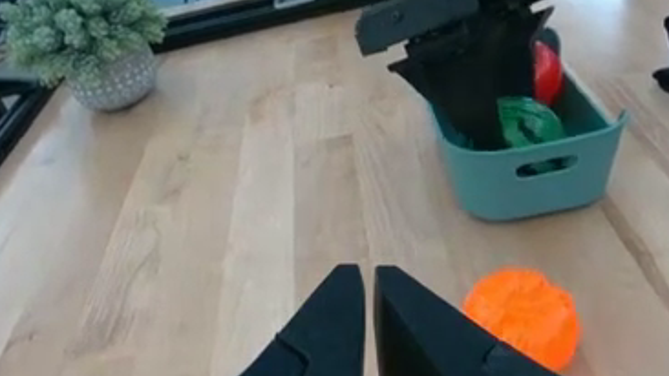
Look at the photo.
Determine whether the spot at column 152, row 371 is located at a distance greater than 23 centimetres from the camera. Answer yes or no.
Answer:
yes
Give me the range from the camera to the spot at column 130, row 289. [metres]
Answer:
Close to 0.384 metres.
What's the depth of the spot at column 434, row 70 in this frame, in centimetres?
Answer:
32.8 centimetres, roughly.
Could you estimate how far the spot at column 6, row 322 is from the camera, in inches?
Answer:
Maybe 15.1 inches.
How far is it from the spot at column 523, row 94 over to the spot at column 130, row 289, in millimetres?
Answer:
That's roughly 284 millimetres.
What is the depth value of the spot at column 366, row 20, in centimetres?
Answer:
Its depth is about 29.5 centimetres.
